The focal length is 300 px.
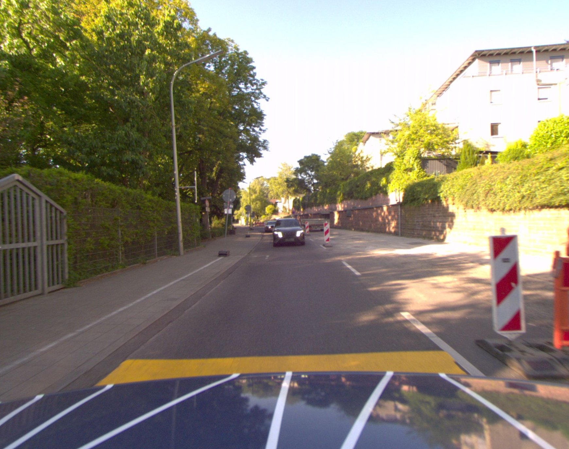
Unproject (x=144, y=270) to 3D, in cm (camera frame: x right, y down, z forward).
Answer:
(-453, 150, 975)

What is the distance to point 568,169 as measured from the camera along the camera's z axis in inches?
330

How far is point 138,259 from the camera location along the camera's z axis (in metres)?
10.9

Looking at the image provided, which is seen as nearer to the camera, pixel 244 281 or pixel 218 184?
pixel 244 281

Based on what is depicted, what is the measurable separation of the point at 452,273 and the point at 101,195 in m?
9.97

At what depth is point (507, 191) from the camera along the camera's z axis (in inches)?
413

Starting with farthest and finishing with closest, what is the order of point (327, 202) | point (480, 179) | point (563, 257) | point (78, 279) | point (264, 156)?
point (327, 202) → point (264, 156) → point (480, 179) → point (563, 257) → point (78, 279)

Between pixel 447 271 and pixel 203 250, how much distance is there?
12530mm

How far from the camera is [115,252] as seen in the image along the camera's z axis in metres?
9.02

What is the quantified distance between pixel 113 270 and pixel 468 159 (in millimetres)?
20948

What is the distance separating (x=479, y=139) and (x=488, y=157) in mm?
4957

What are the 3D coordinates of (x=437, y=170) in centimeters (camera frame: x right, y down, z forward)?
(1080, -380, 2078)

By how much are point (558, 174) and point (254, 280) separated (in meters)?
9.48

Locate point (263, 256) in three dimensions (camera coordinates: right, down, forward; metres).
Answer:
(-0.98, 1.50, 13.94)

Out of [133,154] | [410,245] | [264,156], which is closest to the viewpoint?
[133,154]

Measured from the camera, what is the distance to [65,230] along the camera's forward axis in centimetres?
677

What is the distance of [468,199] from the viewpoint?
12.7 metres

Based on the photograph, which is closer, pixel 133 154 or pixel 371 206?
pixel 133 154

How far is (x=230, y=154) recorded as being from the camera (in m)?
25.2

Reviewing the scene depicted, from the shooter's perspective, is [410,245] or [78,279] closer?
[78,279]

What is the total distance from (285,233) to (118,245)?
9182 millimetres

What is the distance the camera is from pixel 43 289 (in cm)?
622

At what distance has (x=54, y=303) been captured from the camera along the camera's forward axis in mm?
6027
